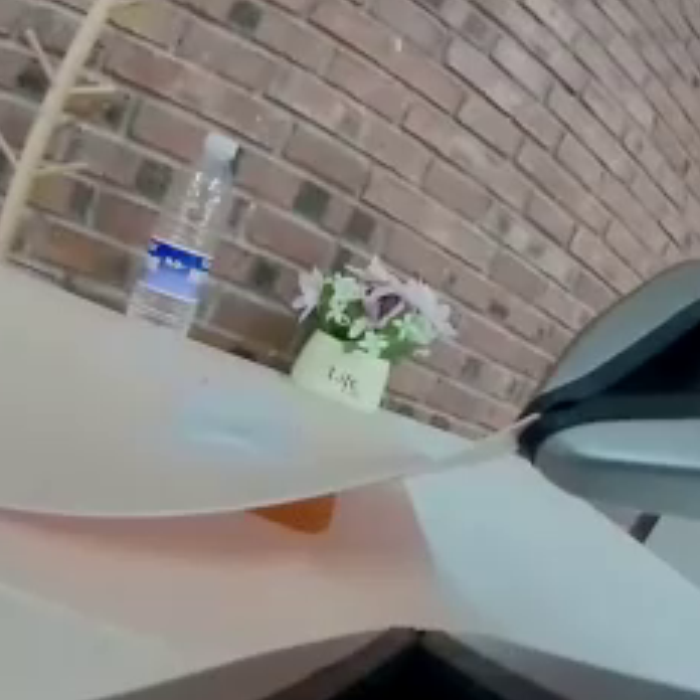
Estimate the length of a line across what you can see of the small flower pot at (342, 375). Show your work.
Physical size ≈ 11.7 cm
Opposite edges: (299, 353), (381, 391)
Apparent size = sqrt((381 - 299)^2 + (391 - 353)^2) = 90 px
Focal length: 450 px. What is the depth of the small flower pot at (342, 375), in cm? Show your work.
Distance from the camera = focal length * physical size / apparent size = 450 * 11.7 / 90 = 58.5 cm
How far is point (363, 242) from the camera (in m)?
0.619
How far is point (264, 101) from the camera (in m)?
0.490
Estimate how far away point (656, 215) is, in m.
0.832
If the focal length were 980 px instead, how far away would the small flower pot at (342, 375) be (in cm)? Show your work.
Distance from the camera = focal length * physical size / apparent size = 980 * 11.7 / 90 = 127.4 cm
